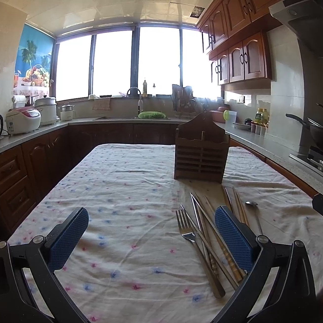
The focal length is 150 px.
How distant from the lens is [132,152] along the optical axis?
0.640 metres

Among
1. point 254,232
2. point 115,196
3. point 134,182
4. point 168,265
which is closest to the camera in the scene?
point 168,265

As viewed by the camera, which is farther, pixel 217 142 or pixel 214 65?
pixel 214 65

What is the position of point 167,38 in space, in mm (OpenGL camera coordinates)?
(125, 1811, -1736)

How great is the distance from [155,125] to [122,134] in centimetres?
33.0

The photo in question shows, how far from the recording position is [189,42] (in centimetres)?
177.1

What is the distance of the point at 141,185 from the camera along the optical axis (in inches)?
15.02

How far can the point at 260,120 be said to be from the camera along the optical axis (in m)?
1.201

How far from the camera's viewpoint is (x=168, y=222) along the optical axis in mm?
263

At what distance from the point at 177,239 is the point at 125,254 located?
8.5 cm

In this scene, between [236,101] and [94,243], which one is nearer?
[94,243]

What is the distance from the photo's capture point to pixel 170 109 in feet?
6.221

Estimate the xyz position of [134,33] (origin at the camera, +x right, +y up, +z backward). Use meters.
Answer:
(-0.350, 1.900, -1.652)

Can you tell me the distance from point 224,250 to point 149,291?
0.127m

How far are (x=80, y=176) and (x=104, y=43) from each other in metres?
2.315

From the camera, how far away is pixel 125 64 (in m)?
1.844

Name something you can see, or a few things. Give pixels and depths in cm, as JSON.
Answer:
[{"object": "green basket", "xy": [152, 115], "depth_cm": 151.1}, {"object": "long metal spoon", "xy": [255, 214], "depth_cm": 27.9}, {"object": "cloth-covered table", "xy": [118, 199], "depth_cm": 32.1}, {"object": "wooden slatted utensil holder", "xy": [200, 154], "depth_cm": 39.7}, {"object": "metal fork", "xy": [189, 236], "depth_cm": 23.0}]

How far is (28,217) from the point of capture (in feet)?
0.684
